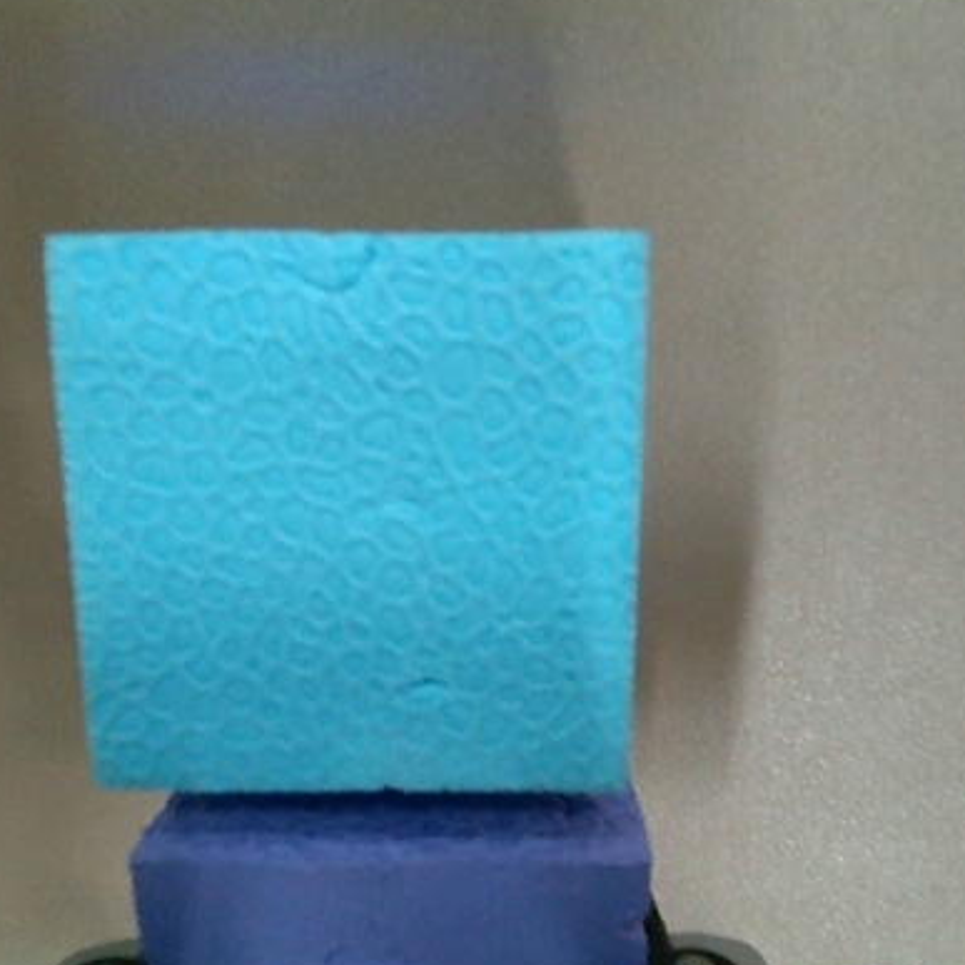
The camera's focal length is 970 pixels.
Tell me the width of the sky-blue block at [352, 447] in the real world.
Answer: Approximately 0.058m.
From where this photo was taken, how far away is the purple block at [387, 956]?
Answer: Approximately 0.109m.
